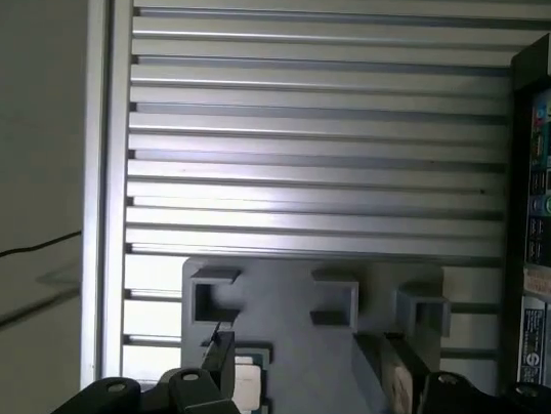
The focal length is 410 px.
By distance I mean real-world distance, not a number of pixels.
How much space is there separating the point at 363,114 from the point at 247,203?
0.401 ft

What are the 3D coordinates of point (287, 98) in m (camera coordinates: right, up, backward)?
(0.010, 0.090, -0.342)

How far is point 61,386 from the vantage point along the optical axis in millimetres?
1186

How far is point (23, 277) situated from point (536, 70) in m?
1.331

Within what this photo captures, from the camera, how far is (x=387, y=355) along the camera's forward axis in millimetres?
136

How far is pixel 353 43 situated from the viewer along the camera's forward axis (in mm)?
339

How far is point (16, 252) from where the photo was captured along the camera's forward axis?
118.7 centimetres

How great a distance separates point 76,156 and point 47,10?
0.432 m

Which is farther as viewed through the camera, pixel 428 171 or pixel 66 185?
pixel 66 185

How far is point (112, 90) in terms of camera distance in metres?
0.346

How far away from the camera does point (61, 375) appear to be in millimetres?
1186

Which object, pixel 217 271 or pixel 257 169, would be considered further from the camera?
pixel 257 169

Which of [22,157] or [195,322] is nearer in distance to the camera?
[195,322]

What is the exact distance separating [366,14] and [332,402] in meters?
0.326

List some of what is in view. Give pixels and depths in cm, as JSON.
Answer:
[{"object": "cpu", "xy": [247, 388], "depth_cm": 32.1}, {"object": "tray", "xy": [296, 298], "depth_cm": 33.5}]

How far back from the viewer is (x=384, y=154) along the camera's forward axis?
13.37 inches

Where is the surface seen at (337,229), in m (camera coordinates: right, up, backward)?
(0.052, -0.019, -0.341)

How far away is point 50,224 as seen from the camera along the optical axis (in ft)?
3.885
